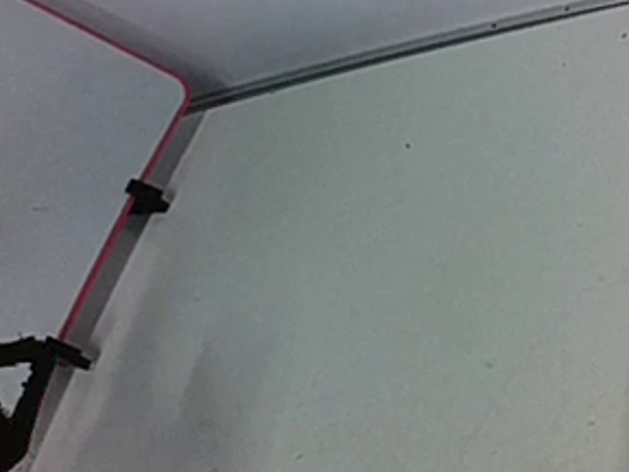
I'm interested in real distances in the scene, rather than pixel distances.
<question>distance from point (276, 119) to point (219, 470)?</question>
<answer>0.313 meters</answer>
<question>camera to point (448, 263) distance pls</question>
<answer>0.445 meters</answer>
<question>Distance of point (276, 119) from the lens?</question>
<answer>0.644 meters</answer>
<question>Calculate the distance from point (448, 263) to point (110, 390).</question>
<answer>0.282 meters</answer>
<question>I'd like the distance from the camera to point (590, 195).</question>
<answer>0.411 meters</answer>
